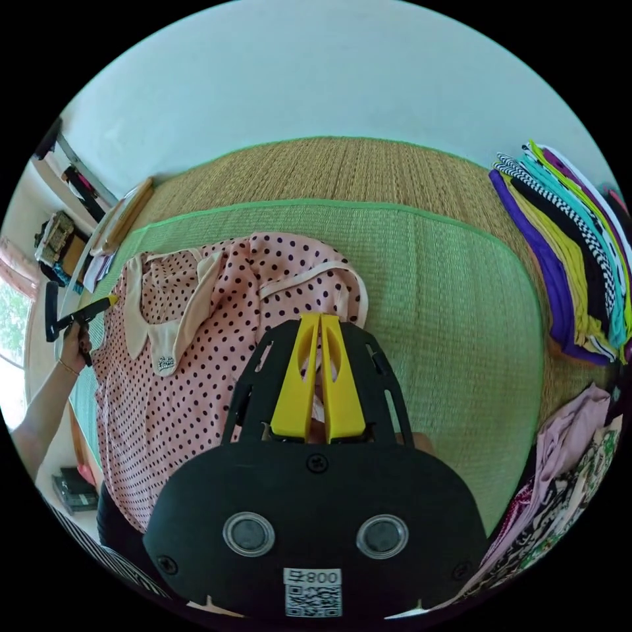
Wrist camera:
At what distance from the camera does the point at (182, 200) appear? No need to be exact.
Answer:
Approximately 20 inches
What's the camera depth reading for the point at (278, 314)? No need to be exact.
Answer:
Approximately 11 inches
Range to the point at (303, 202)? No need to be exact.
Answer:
Approximately 14 inches
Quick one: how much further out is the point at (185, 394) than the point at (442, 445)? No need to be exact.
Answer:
Approximately 3 inches
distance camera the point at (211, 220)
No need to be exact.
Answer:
Approximately 16 inches
